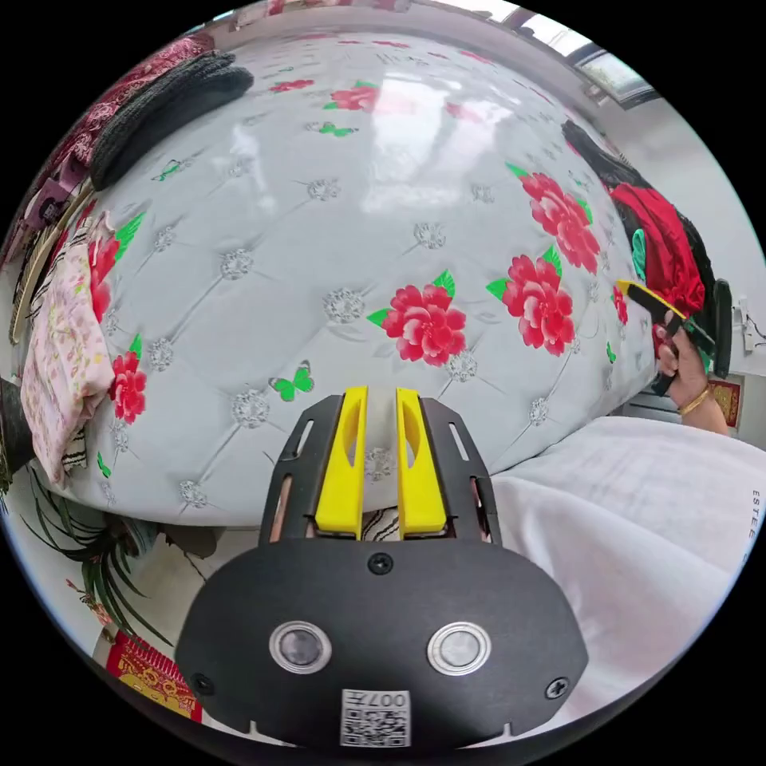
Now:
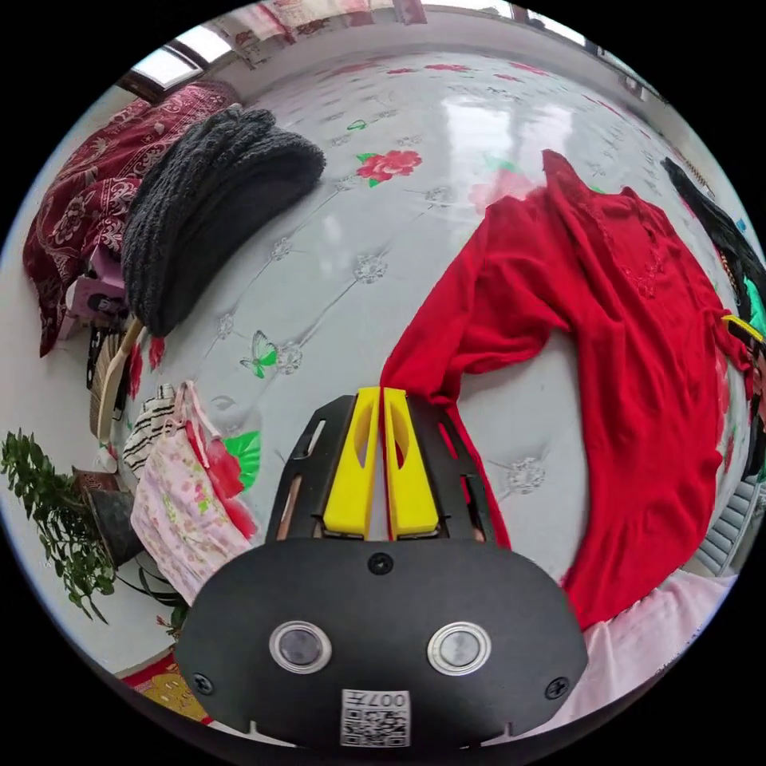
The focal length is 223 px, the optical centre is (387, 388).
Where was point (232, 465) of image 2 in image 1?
[115, 251]
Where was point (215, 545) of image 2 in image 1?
[73, 327]
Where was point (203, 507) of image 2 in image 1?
[79, 290]
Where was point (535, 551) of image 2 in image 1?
[345, 255]
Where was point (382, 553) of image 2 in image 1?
on the gripper
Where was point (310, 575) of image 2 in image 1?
on the gripper
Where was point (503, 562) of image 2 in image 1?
on the gripper
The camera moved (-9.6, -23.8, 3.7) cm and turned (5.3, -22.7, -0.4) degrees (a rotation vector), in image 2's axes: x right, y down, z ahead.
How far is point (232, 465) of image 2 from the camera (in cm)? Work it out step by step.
Same point in image 1: (115, 251)
Lens distortion: too large to triangulate
Depth: about 20.0 cm
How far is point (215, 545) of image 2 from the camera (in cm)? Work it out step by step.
Same point in image 1: (73, 327)
Lens distortion: too large to triangulate
Depth: about 17.1 cm
